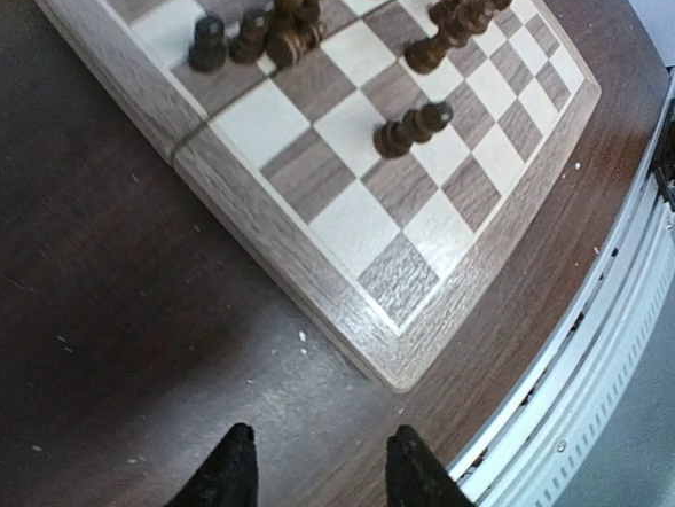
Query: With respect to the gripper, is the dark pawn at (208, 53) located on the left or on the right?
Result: I'm going with left.
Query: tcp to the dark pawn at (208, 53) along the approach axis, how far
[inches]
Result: Roughly 3.5 in ahead of the tips.
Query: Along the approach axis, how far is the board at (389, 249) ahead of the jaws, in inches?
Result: Around 3.4 in to go.
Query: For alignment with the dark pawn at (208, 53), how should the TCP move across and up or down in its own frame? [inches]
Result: The gripper should go 1.8 in to the left and 3.9 in up.
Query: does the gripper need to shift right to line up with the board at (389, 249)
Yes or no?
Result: Yes.
